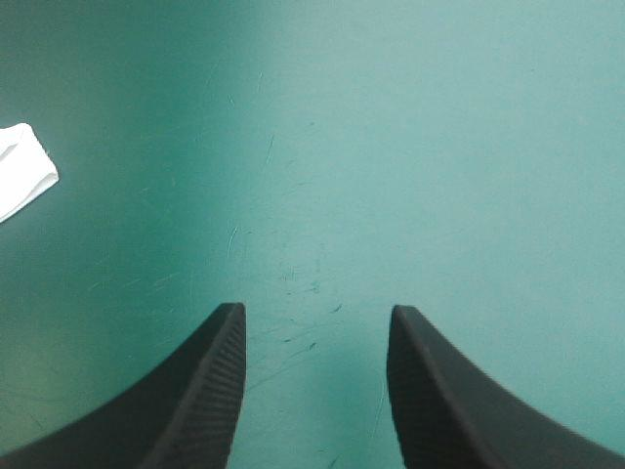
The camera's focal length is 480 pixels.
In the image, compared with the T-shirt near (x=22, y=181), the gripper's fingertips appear lower.
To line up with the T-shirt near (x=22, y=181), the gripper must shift left.
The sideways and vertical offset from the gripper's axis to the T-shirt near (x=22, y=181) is 9 inches left and 2 inches down.
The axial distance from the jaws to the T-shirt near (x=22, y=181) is 11 inches.
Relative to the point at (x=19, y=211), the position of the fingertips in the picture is lower.
